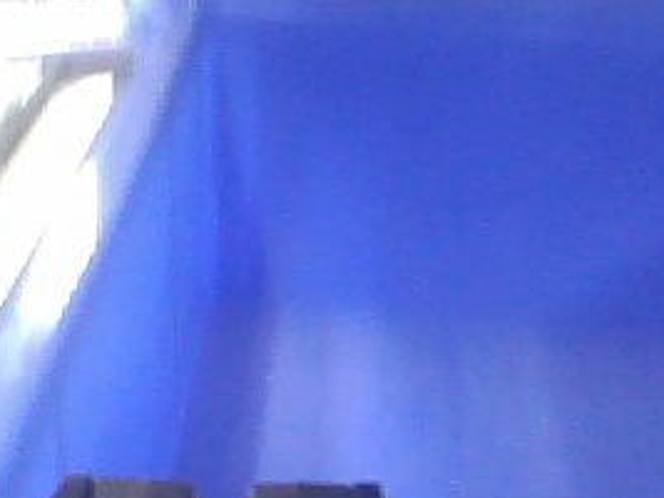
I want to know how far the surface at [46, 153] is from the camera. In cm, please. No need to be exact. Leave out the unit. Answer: 74
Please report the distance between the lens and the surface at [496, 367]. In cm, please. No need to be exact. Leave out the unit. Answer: 62
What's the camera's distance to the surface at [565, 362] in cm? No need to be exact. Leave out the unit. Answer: 63
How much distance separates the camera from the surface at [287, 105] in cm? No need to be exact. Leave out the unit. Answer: 60
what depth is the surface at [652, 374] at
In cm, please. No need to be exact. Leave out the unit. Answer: 62
